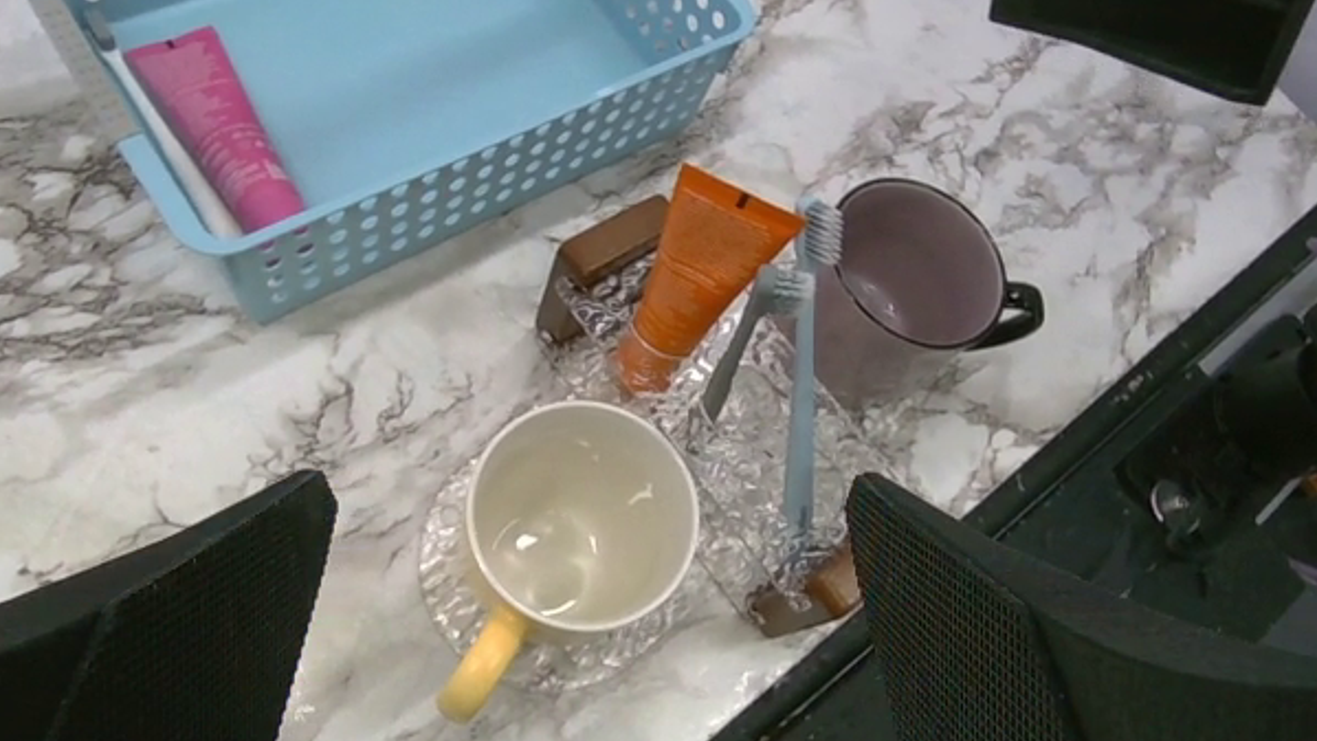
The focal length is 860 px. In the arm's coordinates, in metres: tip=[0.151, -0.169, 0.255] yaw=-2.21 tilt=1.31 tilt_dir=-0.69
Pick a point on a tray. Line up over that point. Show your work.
Tray: at (451, 42)
Spot straight below the gripper: (506, 628)
Offset right in the picture ≈ -0.044 m
Offset up in the picture ≈ 0.336 m
Picture right, in the arm's axes = (cos(yaw), sin(yaw)) = (cos(-2.21), sin(-2.21)) = (-0.597, -0.803)
Picture up, in the arm's axes = (-sin(yaw), cos(yaw)) = (0.803, -0.597)
Move = offset right × picture right + offset up × picture up = -0.044 × (-0.597, -0.803) + 0.336 × (0.803, -0.597) = (0.296, -0.165) m
New position = tip + move = (0.151, -0.169) + (0.296, -0.165) = (0.447, -0.334) m
Length of the move = √(0.296² + (-0.165)²) = 0.339 m
Lined up to begin with (within 0.02 m)? 0.339 ≥ 0.02, so no
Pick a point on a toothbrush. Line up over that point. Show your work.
Toothbrush: at (783, 291)
Spot straight below the gripper: (506, 628)
Offset right in the picture ≈ 0.066 m
Offset up in the picture ≈ 0.083 m
Picture right, in the arm's axes = (cos(yaw), sin(yaw)) = (cos(-2.21), sin(-2.21)) = (-0.597, -0.803)
Picture up, in the arm's axes = (-sin(yaw), cos(yaw)) = (0.803, -0.597)
Move = offset right × picture right + offset up × picture up = 0.066 × (-0.597, -0.803) + 0.083 × (0.803, -0.597) = (0.027, -0.103) m
New position = tip + move = (0.151, -0.169) + (0.027, -0.103) = (0.178, -0.272) m
Length of the move = √(0.027² + (-0.103)²) = 0.106 m
Lined up to begin with (within 0.02 m)? 0.106 ≥ 0.02, so no
